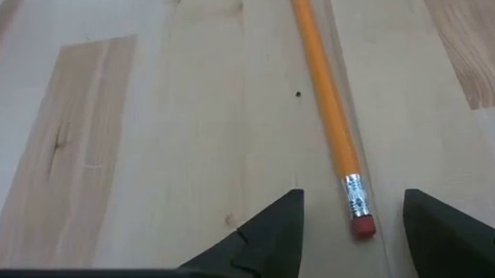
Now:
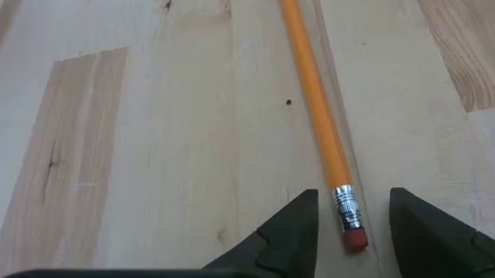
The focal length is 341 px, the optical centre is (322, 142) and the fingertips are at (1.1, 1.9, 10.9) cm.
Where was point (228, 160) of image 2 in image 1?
[237, 149]
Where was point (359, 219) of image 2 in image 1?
[367, 207]
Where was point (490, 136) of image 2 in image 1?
out of view
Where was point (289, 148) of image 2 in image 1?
[298, 138]
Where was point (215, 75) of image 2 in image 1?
[225, 66]
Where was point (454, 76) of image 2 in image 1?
[460, 75]
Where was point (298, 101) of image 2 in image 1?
[308, 94]
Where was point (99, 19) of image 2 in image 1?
[108, 7]
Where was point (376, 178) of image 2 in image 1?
[385, 173]
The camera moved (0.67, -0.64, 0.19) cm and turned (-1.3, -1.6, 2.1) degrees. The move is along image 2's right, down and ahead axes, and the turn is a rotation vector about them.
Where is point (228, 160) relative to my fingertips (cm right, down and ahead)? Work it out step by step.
In image 1: (237, 149)
Lens distortion: small
Corrected for the turn = (237, 149) rotated by (1.3, 1.6, -2.1) degrees = (247, 144)
Parallax in x = 247 - 228 = 19 px
Pixels from centre = 247 - 322 = -75 px
Depth = (focal length * move right - pixels from centre * move ahead) / parallax = (341 * 0.67 - (-75) * 0.19) / 19 = (228.47 - (-14.25)) / 19 = 242.72 / 19 = 12.8 cm
Right of the camera = (x - centre x) * depth / focal length = (228 - 322) * 12.8 / 341 = -3.5 cm
Down from the camera = (y - centre y) * depth / focal length = (160 - 142) * 12.8 / 341 = 0.7 cm
From the fingertips = (right, down, depth) - fingertips = (-3.5, 0.7, 12.8) - (1.1, 1.9, 10.9) = (-4.6, -1.2, 1.9) cm
Between the fingers? no
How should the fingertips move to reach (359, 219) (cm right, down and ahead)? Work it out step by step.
In image 1: (367, 207)
Lens distortion: small
Corrected for the turn = (367, 207) rotated by (1.3, 1.6, -2.1) degrees = (379, 197)
Parallax in y = 197 - 219 = -22 px
Pixels from centre = 197 - 142 = 55 px
Depth = (focal length * move down - pixels from centre * move ahead) / parallax = (341 * (-0.64) - 55 * 0.19) / (-22) = (-218.24 - 10.45) / (-22) = -228.69 / (-22) = 10.4 cm
Right of the camera = (x - centre x) * depth / focal length = (359 - 322) * 10.4 / 341 = 1.1 cm
Down from the camera = (y - centre y) * depth / focal length = (219 - 142) * 10.4 / 341 = 2.3 cm
From the fingertips = (right, down, depth) - fingertips = (1.1, 2.3, 10.4) - (1.1, 1.9, 10.9) = (0.0, 0.4, -0.5) cm
Between the fingers? yes
